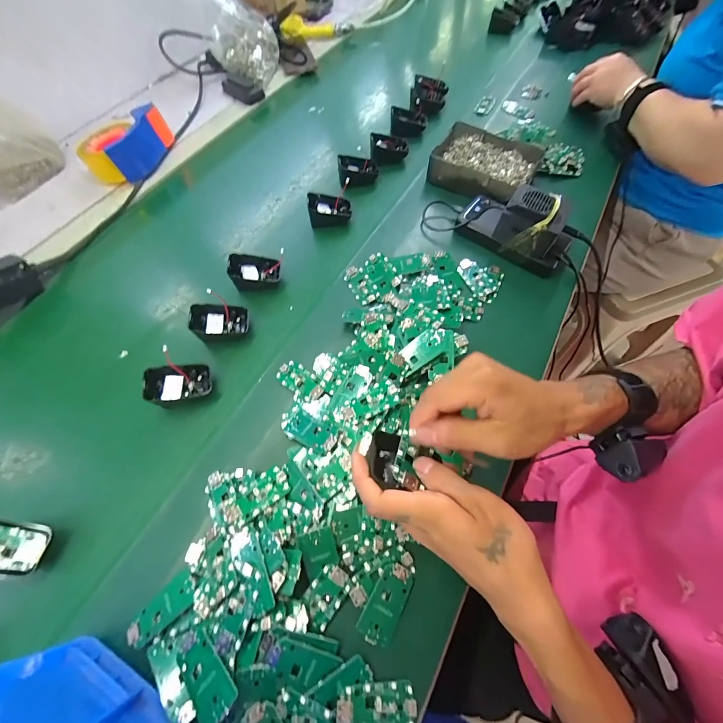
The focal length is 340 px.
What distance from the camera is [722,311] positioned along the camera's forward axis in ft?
1.012

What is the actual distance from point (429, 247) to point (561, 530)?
1.342ft

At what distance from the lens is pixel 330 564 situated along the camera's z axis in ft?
1.019

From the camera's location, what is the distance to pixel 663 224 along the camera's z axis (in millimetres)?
626

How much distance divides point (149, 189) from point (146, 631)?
26.24 inches

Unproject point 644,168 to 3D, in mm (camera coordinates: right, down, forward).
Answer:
(504, -343, 604)

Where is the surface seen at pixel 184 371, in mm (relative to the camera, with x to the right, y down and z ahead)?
(-207, 12, 396)

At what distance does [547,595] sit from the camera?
0.220 meters

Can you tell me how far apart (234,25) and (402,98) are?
66.7cm

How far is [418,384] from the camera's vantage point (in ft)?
1.273

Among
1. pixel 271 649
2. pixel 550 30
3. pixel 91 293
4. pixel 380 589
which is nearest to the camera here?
pixel 271 649

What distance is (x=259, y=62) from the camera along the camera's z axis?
0.742 meters

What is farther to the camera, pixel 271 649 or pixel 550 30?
pixel 550 30

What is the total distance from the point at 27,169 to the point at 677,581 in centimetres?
106.2

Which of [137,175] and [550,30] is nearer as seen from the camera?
[137,175]

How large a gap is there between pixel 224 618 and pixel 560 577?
0.329 metres

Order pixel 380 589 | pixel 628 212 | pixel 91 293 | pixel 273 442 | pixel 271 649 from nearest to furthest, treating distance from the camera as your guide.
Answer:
1. pixel 271 649
2. pixel 380 589
3. pixel 273 442
4. pixel 91 293
5. pixel 628 212

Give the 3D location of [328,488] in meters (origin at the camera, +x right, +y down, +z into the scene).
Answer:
(-0.032, 0.122, 0.326)

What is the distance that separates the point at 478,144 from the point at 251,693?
755 mm

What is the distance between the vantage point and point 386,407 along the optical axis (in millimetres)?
357

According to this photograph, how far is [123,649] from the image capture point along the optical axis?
0.941ft

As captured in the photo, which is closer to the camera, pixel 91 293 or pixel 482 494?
pixel 482 494

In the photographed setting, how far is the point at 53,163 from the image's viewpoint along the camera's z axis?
61.9 cm
